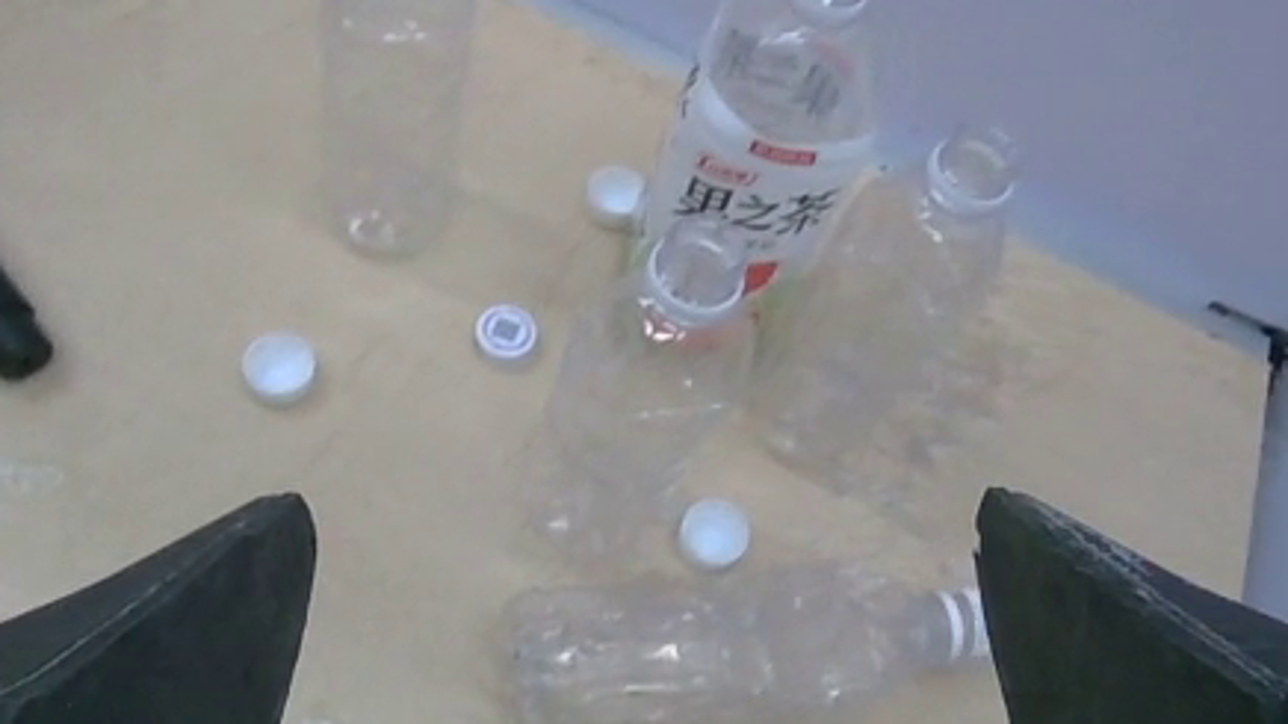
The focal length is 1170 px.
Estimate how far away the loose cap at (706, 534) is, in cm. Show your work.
Actual size ≈ 3.4 cm
Edge pixels: (677, 534), (751, 534)
Size in the image = 751 - 677 = 74 px
Distance = focal length * actual size / size in the image = 1170 * 3.4 / 74 = 53.8 cm
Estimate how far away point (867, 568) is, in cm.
51.9
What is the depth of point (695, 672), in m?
0.450
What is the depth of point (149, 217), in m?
0.559
